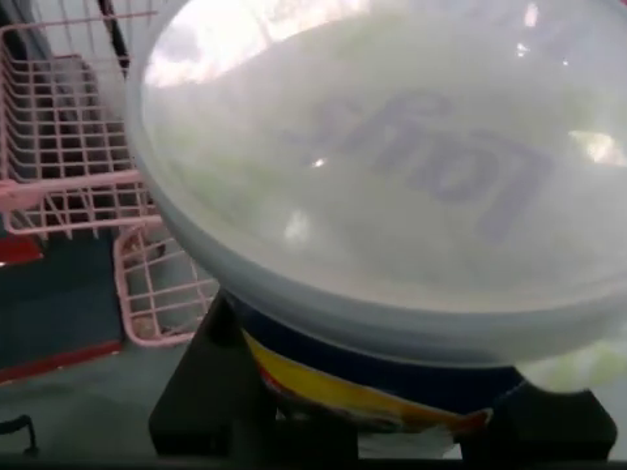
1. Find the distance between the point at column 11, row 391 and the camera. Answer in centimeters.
90.6
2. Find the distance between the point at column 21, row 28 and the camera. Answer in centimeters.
52.8
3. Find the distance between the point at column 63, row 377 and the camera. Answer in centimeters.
93.2
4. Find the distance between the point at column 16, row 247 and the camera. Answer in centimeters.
56.7
